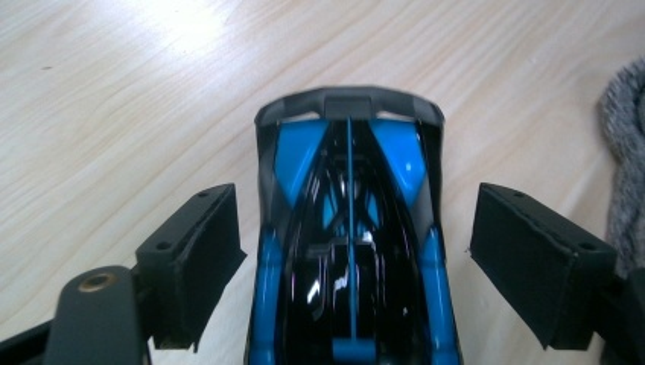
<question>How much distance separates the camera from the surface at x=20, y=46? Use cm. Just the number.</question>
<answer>18.4</answer>
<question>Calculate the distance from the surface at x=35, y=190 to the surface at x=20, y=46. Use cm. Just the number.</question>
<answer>9.6</answer>
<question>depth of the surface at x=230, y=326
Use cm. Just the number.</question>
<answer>12.4</answer>
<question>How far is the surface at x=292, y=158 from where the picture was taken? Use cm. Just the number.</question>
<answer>11.7</answer>
